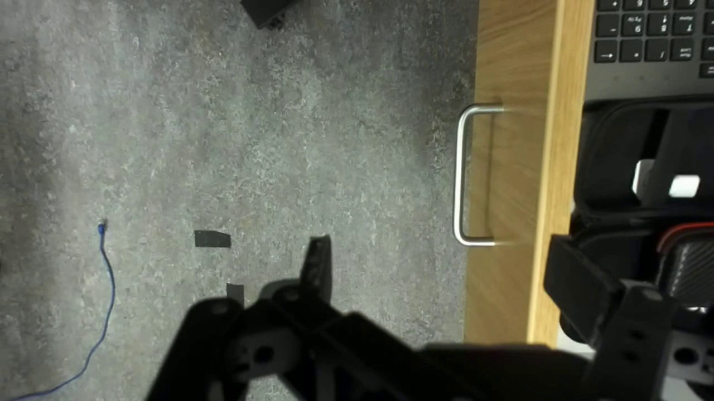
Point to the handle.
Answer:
(459,172)

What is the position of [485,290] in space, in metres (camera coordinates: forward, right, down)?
(0.344, 0.105, 0.074)

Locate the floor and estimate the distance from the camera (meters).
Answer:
[335, 140], 1.059 meters

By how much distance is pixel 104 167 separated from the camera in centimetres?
108.6

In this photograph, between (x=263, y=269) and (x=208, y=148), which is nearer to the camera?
(x=208, y=148)

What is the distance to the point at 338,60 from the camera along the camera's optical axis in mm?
1012

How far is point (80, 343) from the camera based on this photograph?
1.221 m

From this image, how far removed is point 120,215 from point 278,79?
22.58 inches

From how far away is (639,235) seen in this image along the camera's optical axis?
1.080ft

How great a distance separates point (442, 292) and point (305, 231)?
0.418 m

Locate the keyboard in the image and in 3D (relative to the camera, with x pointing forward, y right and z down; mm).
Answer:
(638, 34), at (302, 206, -124)

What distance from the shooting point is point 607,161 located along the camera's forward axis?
1.061 feet

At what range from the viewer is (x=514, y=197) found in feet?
0.905

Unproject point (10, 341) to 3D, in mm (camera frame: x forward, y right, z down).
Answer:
(1221, -1038, 414)

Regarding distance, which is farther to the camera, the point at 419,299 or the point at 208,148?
the point at 419,299

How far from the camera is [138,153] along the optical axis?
1075 millimetres

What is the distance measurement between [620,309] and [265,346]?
0.308ft

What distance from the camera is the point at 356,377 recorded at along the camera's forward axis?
0.275 ft

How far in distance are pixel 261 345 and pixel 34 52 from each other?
4.115 feet

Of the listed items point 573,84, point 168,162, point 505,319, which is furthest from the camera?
point 168,162
